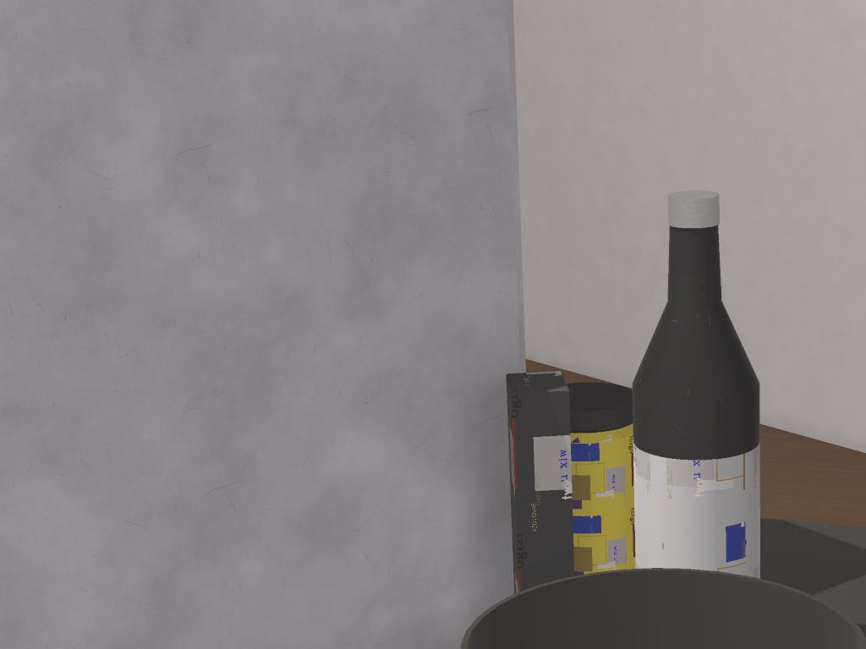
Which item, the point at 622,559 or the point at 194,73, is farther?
the point at 622,559

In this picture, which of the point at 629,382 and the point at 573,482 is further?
the point at 629,382

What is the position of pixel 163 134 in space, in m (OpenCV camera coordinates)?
(-0.147, -0.103, 0.959)

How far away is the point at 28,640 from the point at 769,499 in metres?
2.93

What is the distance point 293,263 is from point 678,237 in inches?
8.87

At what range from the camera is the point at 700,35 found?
4182 millimetres

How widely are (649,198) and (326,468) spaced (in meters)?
3.44

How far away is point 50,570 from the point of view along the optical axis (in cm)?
96.4

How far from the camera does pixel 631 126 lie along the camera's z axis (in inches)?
174.35

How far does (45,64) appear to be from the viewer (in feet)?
3.00

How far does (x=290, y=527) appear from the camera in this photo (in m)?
1.05

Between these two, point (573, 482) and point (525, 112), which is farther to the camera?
point (525, 112)

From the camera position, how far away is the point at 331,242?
103.4 centimetres

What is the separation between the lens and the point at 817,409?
4.10 m

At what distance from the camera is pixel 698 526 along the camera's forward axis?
1043 mm

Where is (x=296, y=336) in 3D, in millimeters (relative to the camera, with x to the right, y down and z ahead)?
(-80, 7, 1031)

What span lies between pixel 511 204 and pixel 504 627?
294mm
